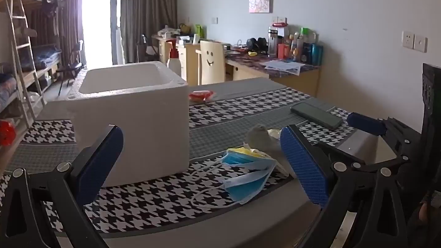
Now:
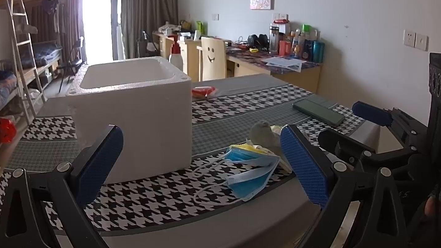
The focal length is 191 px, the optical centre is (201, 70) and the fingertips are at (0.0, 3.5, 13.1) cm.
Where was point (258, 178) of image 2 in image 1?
[255, 181]
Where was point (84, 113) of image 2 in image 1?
[83, 117]
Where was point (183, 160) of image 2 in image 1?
[181, 164]
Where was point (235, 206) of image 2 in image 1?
[232, 209]
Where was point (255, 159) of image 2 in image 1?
[252, 162]
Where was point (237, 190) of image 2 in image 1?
[234, 193]
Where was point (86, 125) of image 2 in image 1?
[86, 129]
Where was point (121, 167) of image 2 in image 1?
[119, 170]
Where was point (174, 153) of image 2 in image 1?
[171, 157]
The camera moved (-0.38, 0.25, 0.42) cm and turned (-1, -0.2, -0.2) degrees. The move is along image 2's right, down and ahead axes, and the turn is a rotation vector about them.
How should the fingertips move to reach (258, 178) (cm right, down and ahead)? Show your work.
In image 1: (255, 181)
Lens distortion: too large to triangulate
Depth ≈ 24.4 cm
Right of the camera ≈ 8.6 cm
Down from the camera ≈ 16.1 cm
Offset = (right, down, depth) - fingertips = (8.6, 16.1, 24.4) - (0.0, 3.5, 13.1) = (8.6, 12.6, 11.3) cm
Is that point where the fingertips would close? no
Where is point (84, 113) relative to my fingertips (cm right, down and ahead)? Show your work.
In image 1: (83, 117)
Lens distortion: too large to triangulate
Depth ≈ 20.1 cm
Right of the camera ≈ -14.6 cm
Down from the camera ≈ 5.3 cm
Offset = (right, down, depth) - fingertips = (-14.6, 5.3, 20.1) - (0.0, 3.5, 13.1) = (-14.6, 1.8, 7.0) cm
Is that point where the fingertips would close? no
